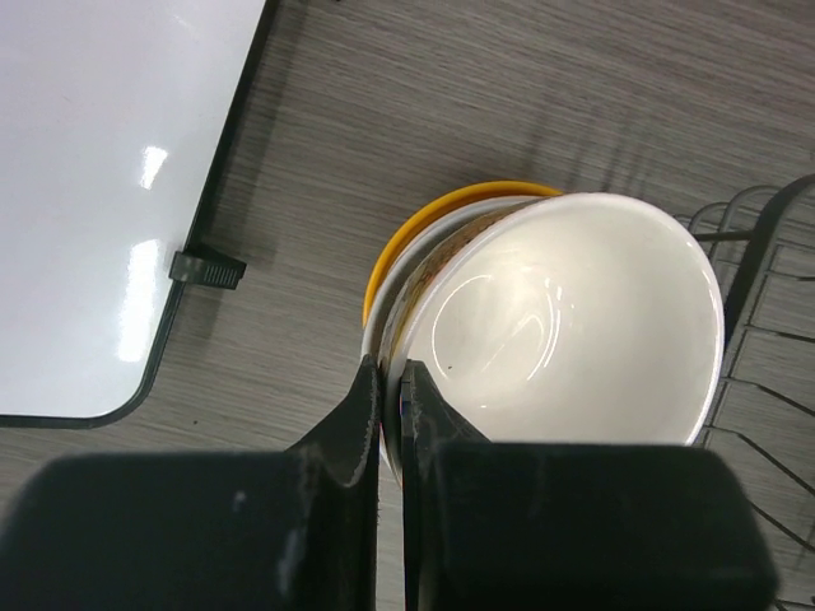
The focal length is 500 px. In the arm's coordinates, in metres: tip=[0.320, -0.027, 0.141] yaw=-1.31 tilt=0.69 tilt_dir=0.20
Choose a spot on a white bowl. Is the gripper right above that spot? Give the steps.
White bowl: at (569, 325)
Spot straight below the gripper: (389, 299)
Offset right in the picture ≈ 0.064 m
Offset up in the picture ≈ 0.006 m (as if seen from straight overhead; perspective puts the point's pixel below the landing spot)
Picture right, in the arm's axes = (cos(yaw), sin(yaw)) = (cos(-1.31), sin(-1.31)) = (0.258, -0.966)
Picture up, in the arm's axes = (-sin(yaw), cos(yaw)) = (0.966, 0.258)
Move = offset right × picture right + offset up × picture up = 0.064 × (0.258, -0.966) + 0.006 × (0.966, 0.258) = (0.022, -0.060) m
New position = tip + move = (0.320, -0.027) + (0.022, -0.060) = (0.342, -0.087) m
Distance to move = √(0.022² + (-0.060)²) = 0.064 m
Lined up (within 0.02 m)? 0.064 ≥ 0.02, so no
